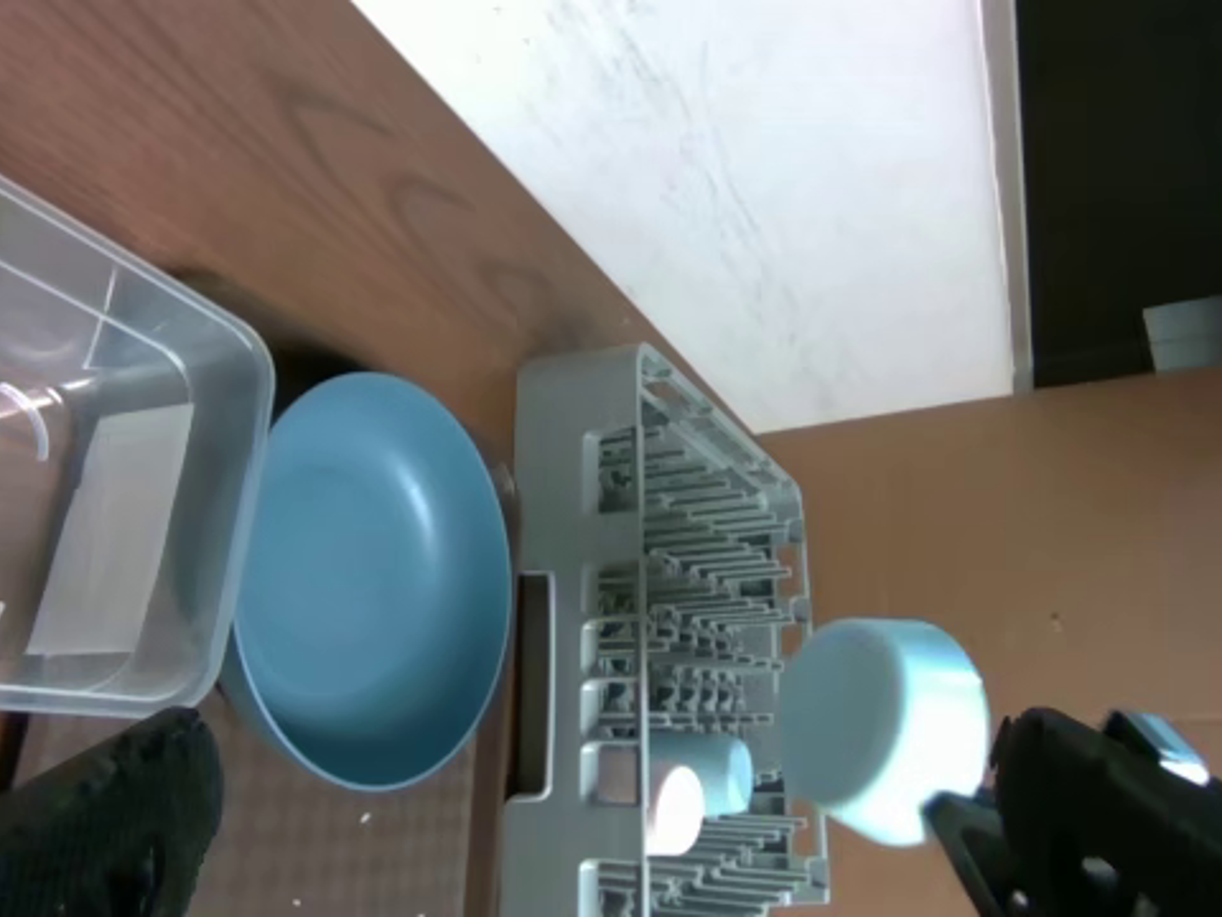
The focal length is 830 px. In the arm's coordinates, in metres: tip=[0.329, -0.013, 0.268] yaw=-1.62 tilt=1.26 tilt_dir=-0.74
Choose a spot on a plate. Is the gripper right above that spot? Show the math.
Plate: pixel (370, 574)
Going straight down, the gripper lands: left of the image
Offset right in the image ≈ 0.259 m
Offset up in the image ≈ 0.102 m
Image right, in the arm's axes = (cos(yaw), sin(yaw)) = (cos(-1.62), sin(-1.62)) = (-0.049, -0.999)
Image up, in the arm's axes = (-sin(yaw), cos(yaw)) = (0.999, -0.049)
Move = offset right × image right + offset up × image up = 0.259 × (-0.049, -0.999) + 0.102 × (0.999, -0.049) = (0.089, -0.264) m
Target = tip + move = (0.329, -0.013) + (0.089, -0.264) = (0.418, -0.277) m
Length of the move = √(0.089² + (-0.264)²) = 0.279 m
Lined up (within 0.02 m)? 0.279 ≥ 0.02, so no
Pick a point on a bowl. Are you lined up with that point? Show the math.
Bowl: pixel (879, 727)
Going straight down, the gripper lands: left of the image
Offset right in the image ≈ 0.345 m
Offset up in the image ≈ 0.021 m
Image right, in the arm's axes = (cos(yaw), sin(yaw)) = (cos(-1.62), sin(-1.62)) = (-0.049, -0.999)
Image up, in the arm's axes = (-sin(yaw), cos(yaw)) = (0.999, -0.049)
Move = offset right × image right + offset up × image up = 0.345 × (-0.049, -0.999) + 0.021 × (0.999, -0.049) = (0.004, -0.346) m
Target = tip + move = (0.329, -0.013) + (0.004, -0.346) = (0.333, -0.359) m
Length of the move = √(0.004² + (-0.346)²) = 0.346 m
Lined up (within 0.02 m)? 0.346 ≥ 0.02, so no
